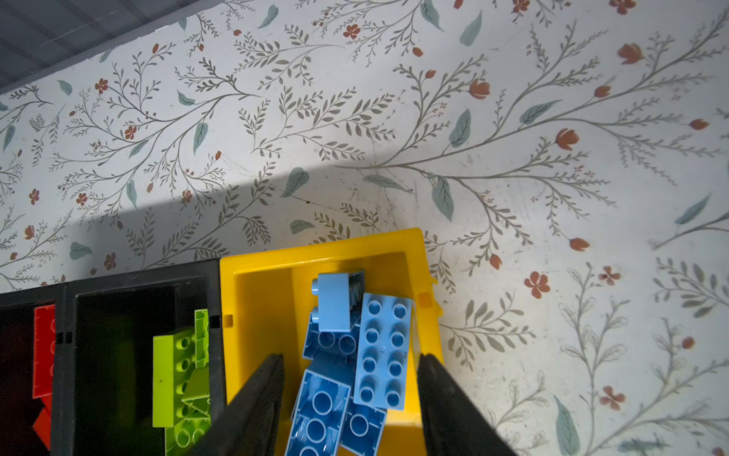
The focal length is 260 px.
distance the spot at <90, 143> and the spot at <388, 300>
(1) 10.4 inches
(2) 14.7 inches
2
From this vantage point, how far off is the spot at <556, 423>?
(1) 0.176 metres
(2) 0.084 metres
1
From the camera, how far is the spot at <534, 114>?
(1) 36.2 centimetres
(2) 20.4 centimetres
2
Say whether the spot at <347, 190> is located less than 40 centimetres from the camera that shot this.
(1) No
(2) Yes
2
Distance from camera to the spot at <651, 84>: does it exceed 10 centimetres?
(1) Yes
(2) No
1
